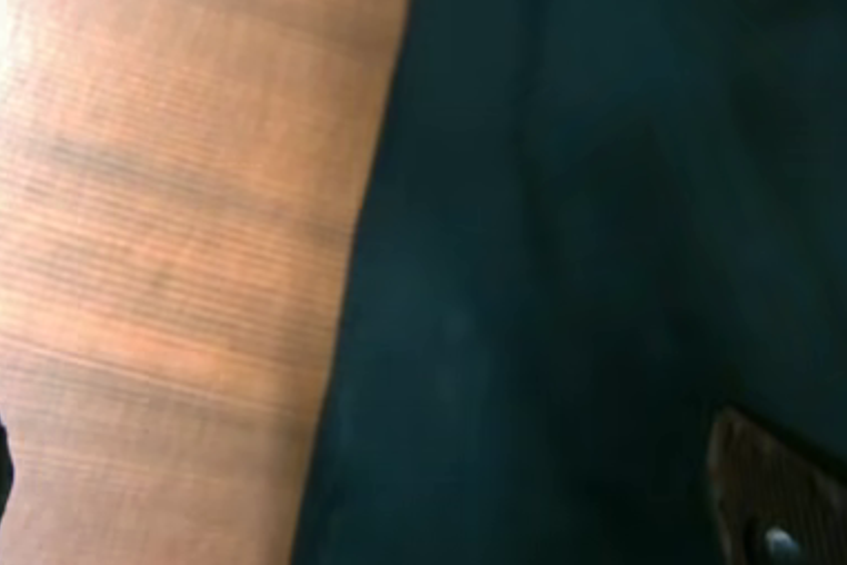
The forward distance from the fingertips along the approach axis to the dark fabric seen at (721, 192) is 0.122 metres.
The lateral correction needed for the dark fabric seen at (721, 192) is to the right.
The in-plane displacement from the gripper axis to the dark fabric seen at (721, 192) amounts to 0.107 metres right and 0.024 metres down.
